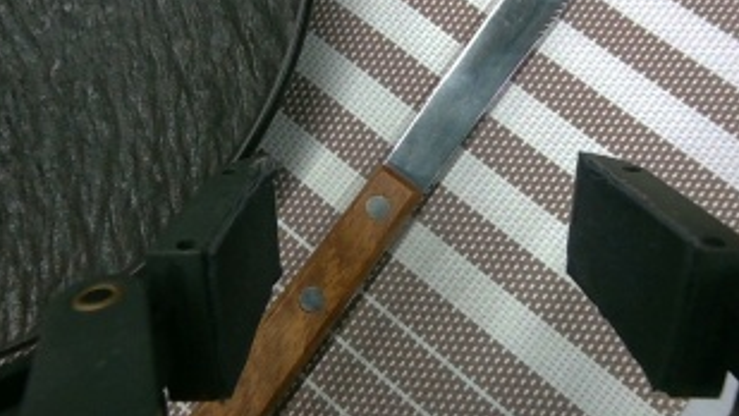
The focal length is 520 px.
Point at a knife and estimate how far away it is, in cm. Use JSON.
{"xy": [304, 312], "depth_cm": 12.5}
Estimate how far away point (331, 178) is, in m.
0.139
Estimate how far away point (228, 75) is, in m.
0.130
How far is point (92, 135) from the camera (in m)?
0.138
